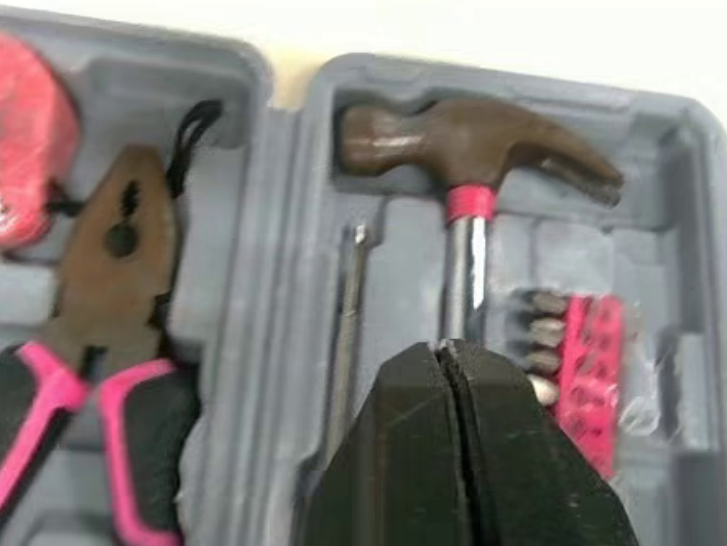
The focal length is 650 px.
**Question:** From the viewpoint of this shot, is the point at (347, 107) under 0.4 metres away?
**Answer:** Yes

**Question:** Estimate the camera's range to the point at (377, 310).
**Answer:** Depth: 16.2 centimetres.

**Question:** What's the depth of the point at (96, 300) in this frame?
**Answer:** Looks like 15.6 centimetres.

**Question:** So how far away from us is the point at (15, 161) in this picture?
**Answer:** That's 16.4 centimetres.

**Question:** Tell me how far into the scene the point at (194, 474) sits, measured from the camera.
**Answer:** It's about 14.5 centimetres away.

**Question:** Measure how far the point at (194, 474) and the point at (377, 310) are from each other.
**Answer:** I get 5.8 centimetres.

